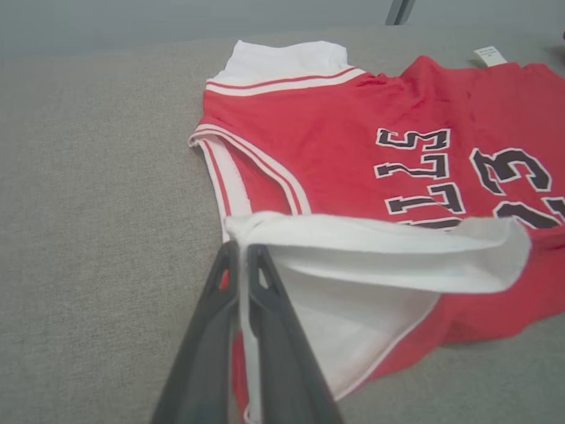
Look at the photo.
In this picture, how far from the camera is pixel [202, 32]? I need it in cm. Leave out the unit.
63.5
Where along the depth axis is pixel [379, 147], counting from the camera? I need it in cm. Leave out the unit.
24.7
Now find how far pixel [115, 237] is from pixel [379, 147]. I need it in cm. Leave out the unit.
20.5
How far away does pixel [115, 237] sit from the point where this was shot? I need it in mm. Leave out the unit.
180
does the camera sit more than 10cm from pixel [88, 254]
yes
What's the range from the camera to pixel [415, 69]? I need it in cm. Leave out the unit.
30.8
